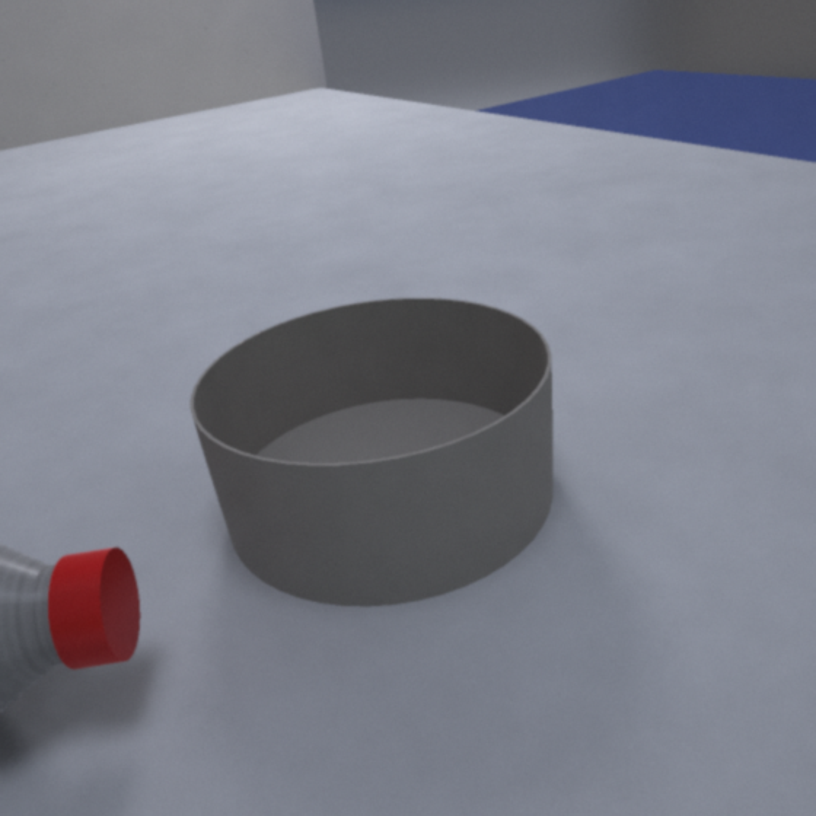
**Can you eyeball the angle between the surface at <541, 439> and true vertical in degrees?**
Approximately 1 degree.

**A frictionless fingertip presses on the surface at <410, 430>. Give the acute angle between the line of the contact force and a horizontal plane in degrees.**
Approximately 90 degrees.

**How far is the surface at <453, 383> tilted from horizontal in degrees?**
Approximately 88 degrees.

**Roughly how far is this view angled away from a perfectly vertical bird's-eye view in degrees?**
Approximately 61 degrees.

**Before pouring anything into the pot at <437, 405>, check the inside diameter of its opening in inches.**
Approximately 4.8 inches.

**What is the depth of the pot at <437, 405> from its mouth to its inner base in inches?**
Approximately 1.8 inches.

